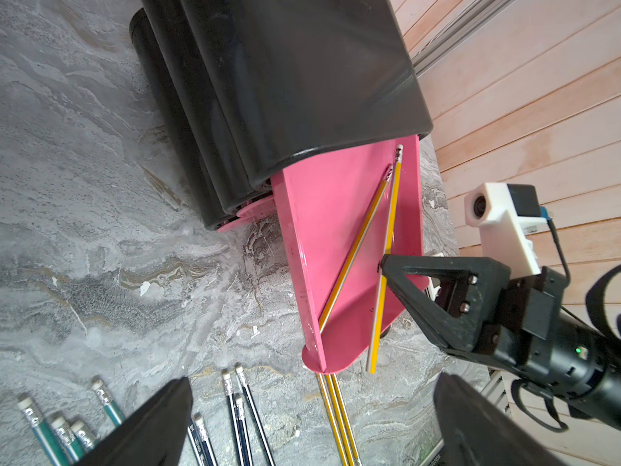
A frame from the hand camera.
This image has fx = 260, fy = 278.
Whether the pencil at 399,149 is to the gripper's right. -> yep
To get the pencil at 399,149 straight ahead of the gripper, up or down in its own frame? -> up
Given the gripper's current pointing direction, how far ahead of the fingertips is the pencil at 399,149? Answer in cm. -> 21.1 cm
